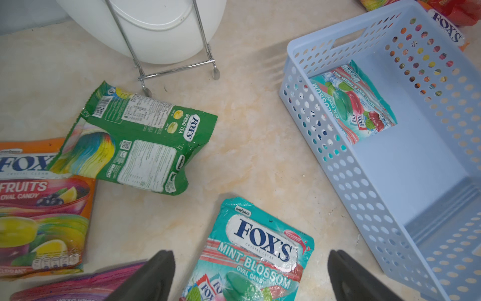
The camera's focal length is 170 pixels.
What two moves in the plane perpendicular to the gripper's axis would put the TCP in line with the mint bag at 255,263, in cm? right by 1.1 cm, down by 11.2 cm
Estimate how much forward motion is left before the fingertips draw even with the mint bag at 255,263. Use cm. approximately 6.9 cm
